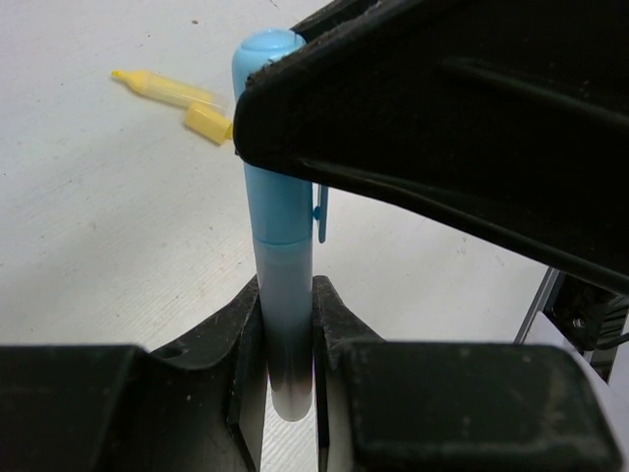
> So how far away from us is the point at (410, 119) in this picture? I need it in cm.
Measured from the camera, the point at (410, 119) is 6.5 centimeters away.
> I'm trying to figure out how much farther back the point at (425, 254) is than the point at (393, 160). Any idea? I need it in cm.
How much farther the point at (425, 254) is than the point at (393, 160) from the camera: 33.5 centimeters.
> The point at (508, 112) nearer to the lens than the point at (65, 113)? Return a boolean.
true
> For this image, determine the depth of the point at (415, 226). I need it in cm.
The camera's distance to the point at (415, 226) comes out to 41.5 centimeters.
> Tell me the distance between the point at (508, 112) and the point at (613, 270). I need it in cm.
Measured in 3D, the distance from the point at (508, 112) to the point at (613, 270) is 3.6 centimeters.
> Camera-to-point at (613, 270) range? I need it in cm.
The point at (613, 270) sits 6.9 centimeters from the camera.
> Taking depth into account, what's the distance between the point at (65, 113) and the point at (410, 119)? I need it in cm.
A straight line from the point at (65, 113) to the point at (410, 119) would be 34.6 centimeters long.
